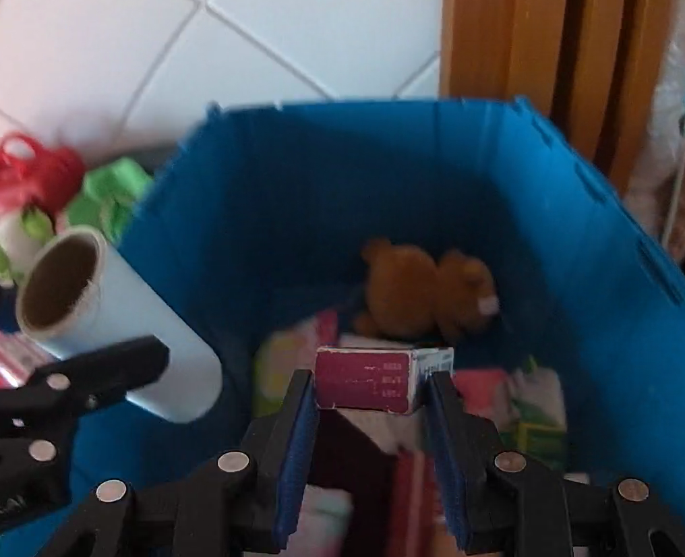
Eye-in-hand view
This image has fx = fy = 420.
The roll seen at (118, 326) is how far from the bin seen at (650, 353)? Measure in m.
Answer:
0.303 meters
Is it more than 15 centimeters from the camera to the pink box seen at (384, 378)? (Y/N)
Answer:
N
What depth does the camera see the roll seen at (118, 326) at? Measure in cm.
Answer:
12.0 centimeters
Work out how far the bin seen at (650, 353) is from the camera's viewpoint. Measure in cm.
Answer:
22.4 centimeters
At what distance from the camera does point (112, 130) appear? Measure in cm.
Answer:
72.0 centimeters
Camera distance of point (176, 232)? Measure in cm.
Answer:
34.0 centimeters
